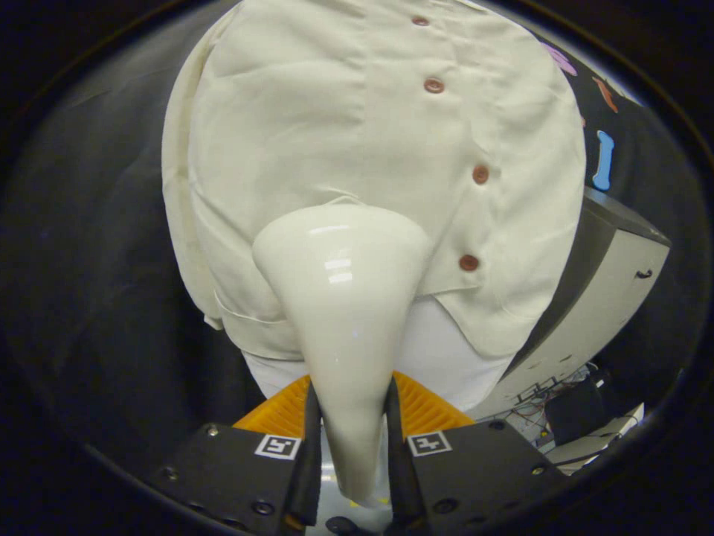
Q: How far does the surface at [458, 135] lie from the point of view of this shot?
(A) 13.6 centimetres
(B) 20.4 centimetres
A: A
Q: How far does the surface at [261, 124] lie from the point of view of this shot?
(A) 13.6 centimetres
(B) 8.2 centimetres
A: A
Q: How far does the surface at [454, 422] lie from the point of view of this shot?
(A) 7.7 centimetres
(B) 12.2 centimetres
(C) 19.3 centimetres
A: A
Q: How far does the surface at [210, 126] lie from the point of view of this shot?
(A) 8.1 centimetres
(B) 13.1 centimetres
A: B
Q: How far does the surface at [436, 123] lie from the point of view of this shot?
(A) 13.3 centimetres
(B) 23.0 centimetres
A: A
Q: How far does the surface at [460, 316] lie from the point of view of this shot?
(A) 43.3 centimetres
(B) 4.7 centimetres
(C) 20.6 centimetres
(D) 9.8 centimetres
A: C
